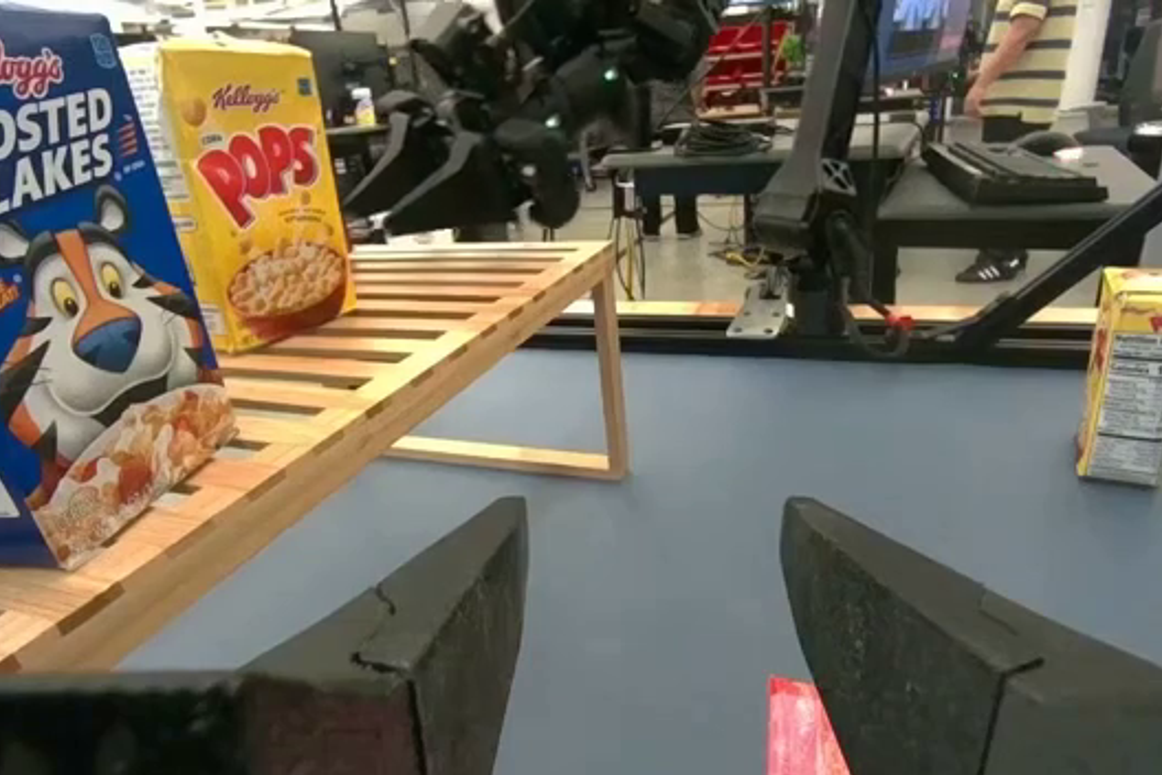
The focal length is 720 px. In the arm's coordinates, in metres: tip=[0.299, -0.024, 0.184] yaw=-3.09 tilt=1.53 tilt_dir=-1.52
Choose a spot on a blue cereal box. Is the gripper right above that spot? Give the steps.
Blue cereal box: at (53, 399)
Where the gripper would land: below the picture
Error right in the picture ~ -0.133 m
Error up in the picture ~ 0.055 m
Picture right, in the arm's axes = (cos(yaw), sin(yaw)) = (cos(-3.09), sin(-3.09)) = (-0.999, -0.052)
Picture up, in the arm's axes = (-sin(yaw), cos(yaw)) = (0.052, -0.999)
Move = error right * picture right + error up * picture up = -0.133 * (-0.999, -0.052) + 0.055 * (0.052, -0.999) = (0.136, -0.048) m
Target = tip + move = (0.299, -0.024) + (0.136, -0.048) = (0.435, -0.072) m
Length of the move = sqrt(0.136**2 + (-0.048)**2) = 0.144 m
Lined up (within 0.02 m)? 0.144 >= 0.02, so no
